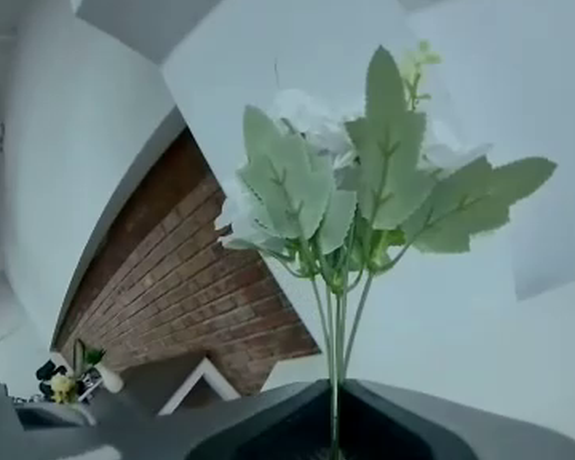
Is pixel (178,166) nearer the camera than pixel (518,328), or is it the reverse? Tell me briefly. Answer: Pixel (518,328) sits closer.
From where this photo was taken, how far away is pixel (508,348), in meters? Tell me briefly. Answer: It's about 0.240 metres away.
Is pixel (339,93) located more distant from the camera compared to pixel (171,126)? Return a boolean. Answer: False
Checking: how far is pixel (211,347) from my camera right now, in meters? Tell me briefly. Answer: About 0.972 metres from the camera.
